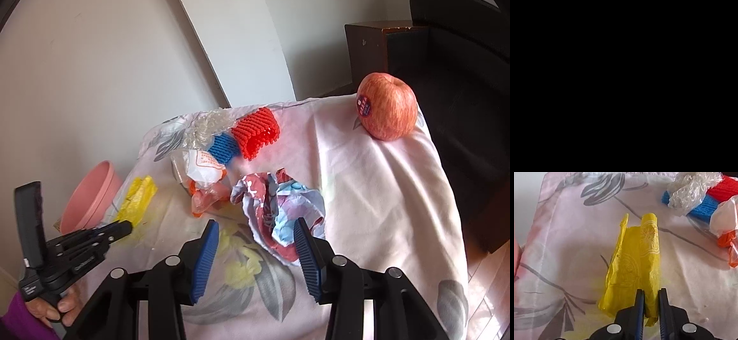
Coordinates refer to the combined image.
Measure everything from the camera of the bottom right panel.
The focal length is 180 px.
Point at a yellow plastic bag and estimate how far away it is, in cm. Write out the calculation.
Position in the image: (634, 267)
Edges: (611, 260), (660, 272)
Apparent span = √((660 - 611)² + (272 - 260)²) = 50 px
Physical span ≈ 3.8 cm
Distance = focal length · physical span / apparent span = 180 · 3.8 / 50 = 13.7 cm
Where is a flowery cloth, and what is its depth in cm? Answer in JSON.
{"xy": [566, 233], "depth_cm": 18.9}
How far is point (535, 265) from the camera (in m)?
0.15
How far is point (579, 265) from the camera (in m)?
0.17
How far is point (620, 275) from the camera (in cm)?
12.9
